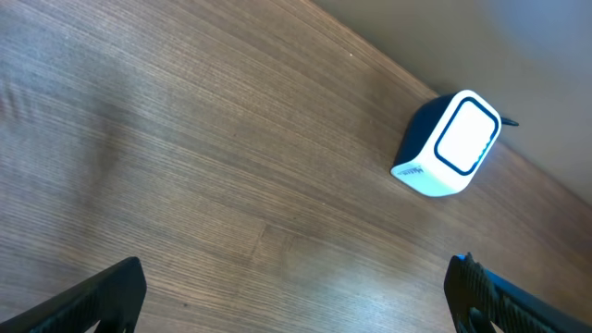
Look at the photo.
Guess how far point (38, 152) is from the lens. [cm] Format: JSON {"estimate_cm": 26.1}
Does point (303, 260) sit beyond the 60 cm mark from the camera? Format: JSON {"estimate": false}
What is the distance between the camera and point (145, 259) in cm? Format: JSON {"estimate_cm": 28.6}
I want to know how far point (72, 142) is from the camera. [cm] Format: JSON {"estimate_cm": 27.2}
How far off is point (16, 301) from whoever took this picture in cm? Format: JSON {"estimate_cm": 24.6}
